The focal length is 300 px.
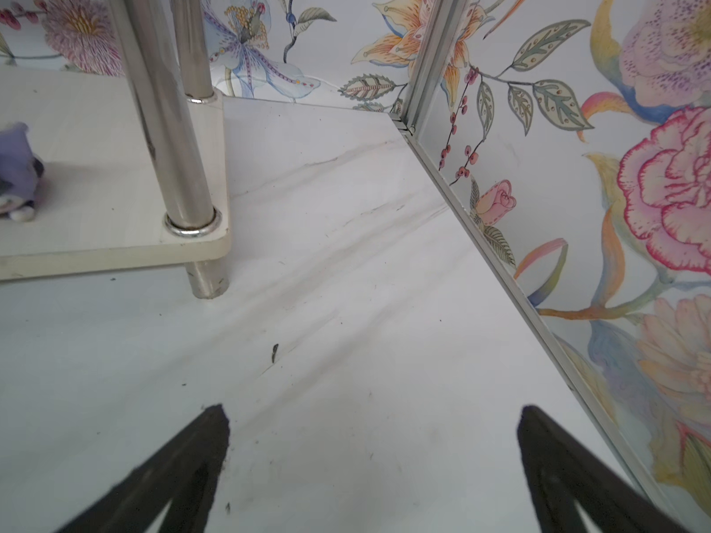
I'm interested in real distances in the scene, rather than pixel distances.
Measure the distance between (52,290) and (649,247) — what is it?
0.47 m

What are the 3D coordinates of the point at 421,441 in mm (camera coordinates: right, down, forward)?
(44, 109, 203)

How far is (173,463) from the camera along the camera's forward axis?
0.07 m

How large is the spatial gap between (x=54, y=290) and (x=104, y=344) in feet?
0.18

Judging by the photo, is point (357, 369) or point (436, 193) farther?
point (436, 193)

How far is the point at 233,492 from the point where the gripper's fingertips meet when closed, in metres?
0.12

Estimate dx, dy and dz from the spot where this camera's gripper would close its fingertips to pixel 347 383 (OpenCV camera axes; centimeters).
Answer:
(-0.9, 3.1, 12.0)

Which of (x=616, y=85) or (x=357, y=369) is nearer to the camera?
(x=357, y=369)

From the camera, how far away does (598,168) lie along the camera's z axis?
0.28m

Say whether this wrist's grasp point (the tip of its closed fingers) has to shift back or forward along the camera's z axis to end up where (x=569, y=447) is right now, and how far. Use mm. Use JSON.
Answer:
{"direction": "back", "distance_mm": 24}

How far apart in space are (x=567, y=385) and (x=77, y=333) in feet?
1.22

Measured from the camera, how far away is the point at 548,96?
12.46 inches

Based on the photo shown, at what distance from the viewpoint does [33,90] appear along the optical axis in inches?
9.19

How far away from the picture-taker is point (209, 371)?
0.667 feet

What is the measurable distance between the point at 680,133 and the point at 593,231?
0.10 m

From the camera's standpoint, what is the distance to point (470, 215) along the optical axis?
452 millimetres

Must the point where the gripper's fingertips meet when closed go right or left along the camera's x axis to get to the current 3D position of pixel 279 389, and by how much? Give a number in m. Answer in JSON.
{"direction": "left", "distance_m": 0.054}

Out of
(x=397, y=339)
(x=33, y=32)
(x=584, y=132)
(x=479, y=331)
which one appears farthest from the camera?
(x=33, y=32)

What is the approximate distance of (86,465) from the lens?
0.544ft

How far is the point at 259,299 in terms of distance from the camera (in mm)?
242

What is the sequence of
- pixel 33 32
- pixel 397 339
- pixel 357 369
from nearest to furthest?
pixel 357 369
pixel 397 339
pixel 33 32

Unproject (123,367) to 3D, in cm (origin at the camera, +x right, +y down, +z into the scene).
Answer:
(-14.2, 5.8, 19.5)

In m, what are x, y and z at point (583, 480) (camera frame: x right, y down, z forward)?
(0.052, 0.045, 0.067)

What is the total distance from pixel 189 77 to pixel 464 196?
0.38m

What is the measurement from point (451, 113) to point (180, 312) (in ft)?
1.51

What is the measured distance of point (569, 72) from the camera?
29.3 cm

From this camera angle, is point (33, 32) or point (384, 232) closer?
point (384, 232)
